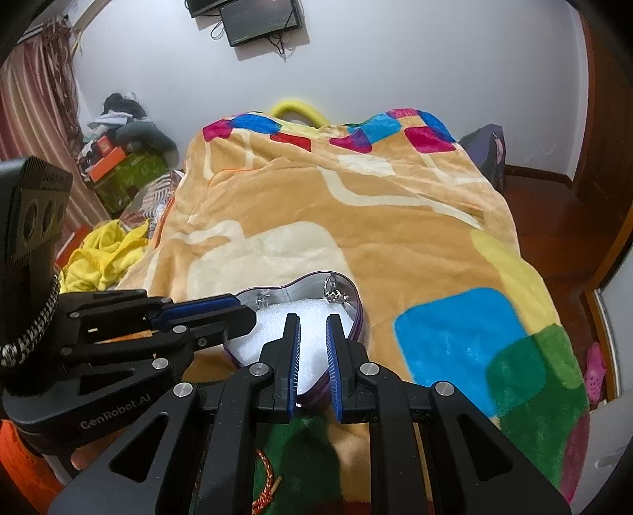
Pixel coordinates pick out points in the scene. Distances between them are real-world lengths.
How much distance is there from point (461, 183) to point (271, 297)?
17.11 inches

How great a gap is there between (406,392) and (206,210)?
34.1cm

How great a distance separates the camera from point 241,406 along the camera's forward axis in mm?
60

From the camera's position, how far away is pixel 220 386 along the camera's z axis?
7.1 centimetres

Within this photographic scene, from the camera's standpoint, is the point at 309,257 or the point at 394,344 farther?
the point at 309,257

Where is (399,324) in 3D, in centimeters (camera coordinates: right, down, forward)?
(6.6, 4.5, 16.5)

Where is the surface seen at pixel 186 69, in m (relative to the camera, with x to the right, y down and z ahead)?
(-0.749, -1.184, 1.009)

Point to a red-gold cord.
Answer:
(270, 482)

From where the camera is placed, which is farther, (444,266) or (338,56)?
(338,56)

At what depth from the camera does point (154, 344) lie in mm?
89

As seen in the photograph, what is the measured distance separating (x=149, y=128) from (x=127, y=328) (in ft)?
5.715

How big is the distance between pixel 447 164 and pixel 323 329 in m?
0.485

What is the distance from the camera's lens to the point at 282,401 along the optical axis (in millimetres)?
66

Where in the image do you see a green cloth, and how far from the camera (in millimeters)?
(305,464), 106 millimeters

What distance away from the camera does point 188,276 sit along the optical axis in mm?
250

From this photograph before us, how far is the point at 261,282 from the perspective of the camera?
0.228 metres

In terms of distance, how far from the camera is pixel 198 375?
0.167 m

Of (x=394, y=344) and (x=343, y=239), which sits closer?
(x=394, y=344)

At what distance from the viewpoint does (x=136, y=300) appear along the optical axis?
0.124 meters
